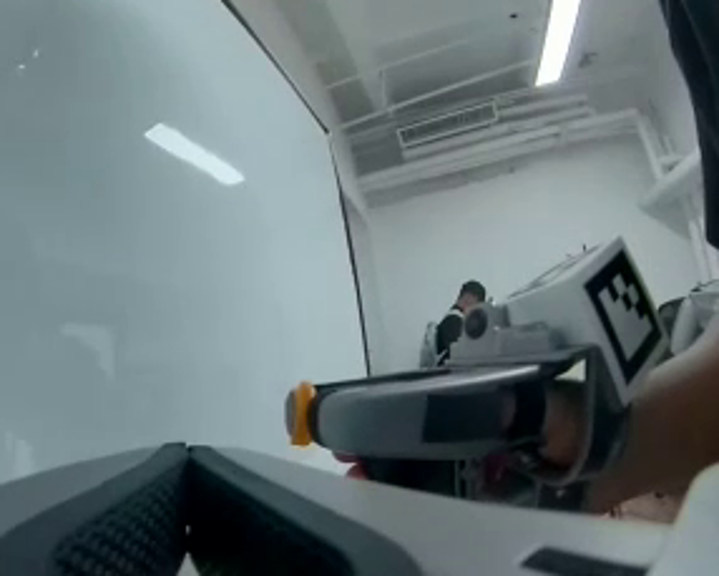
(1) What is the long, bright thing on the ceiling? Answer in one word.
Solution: Light
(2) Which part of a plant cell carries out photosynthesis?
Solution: The chloroplast
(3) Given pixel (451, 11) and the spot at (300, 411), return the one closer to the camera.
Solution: the spot at (300, 411)
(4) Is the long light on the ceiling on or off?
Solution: The ceiling light is on.
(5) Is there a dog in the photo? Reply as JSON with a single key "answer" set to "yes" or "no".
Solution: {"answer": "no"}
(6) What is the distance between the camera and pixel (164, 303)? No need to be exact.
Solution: about 23 cm
